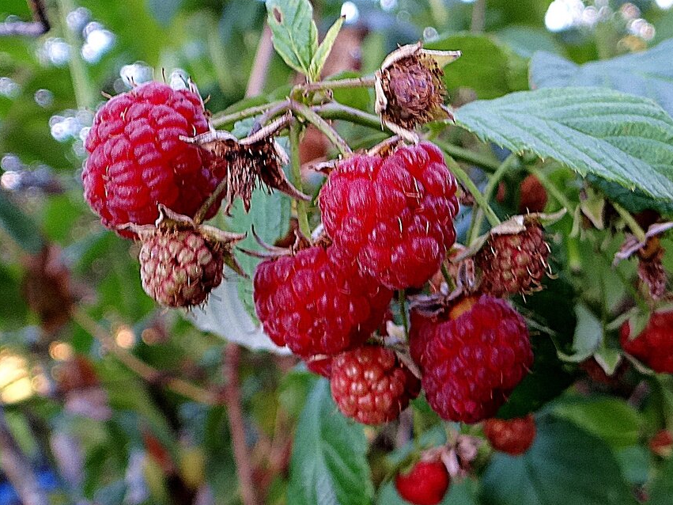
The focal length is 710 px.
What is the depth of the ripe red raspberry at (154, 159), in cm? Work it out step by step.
Endpoints: (82, 178), (209, 128)
Real span ≈ 1.9 cm
Span in pixels = √((209 - 82)² + (178 - 128)²) = 136 px
Distance from the camera = focal length · real span / span in pixels = 710 · 1.9 / 136 = 9.9 cm
